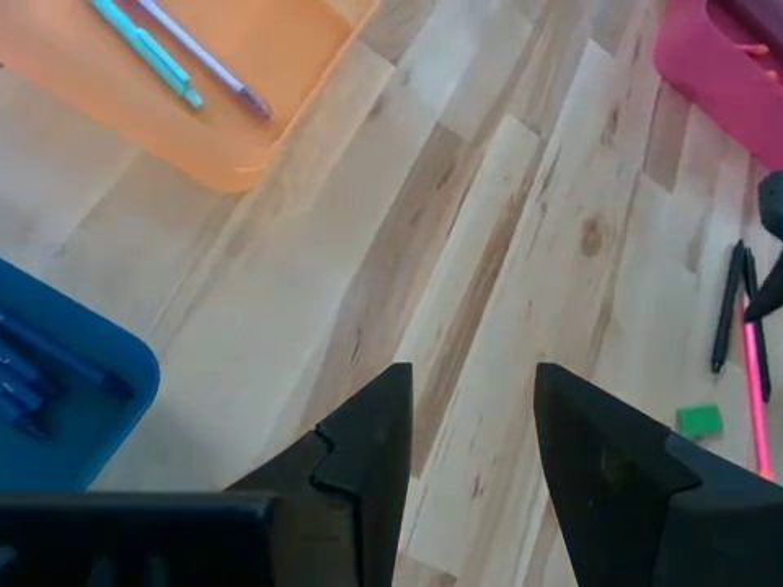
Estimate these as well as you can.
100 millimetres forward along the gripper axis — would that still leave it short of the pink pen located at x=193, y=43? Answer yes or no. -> Yes.
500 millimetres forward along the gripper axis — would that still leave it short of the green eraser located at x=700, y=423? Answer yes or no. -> No.
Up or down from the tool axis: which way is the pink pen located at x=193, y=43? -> In the gripper's own frame, pointing straight at the pink pen located at x=193, y=43 requires the gripper to move up.
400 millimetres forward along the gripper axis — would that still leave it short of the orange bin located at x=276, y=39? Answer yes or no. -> No.
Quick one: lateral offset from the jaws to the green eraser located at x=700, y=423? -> It's 19.9 centimetres right.
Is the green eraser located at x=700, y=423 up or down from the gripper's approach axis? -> Move down.
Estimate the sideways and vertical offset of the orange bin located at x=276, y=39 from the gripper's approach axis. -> It's 11.4 centimetres left and 9.7 centimetres up in the gripper's frame.
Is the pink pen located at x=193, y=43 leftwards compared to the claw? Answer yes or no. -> Yes.
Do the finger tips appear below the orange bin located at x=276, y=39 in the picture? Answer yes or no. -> Yes.
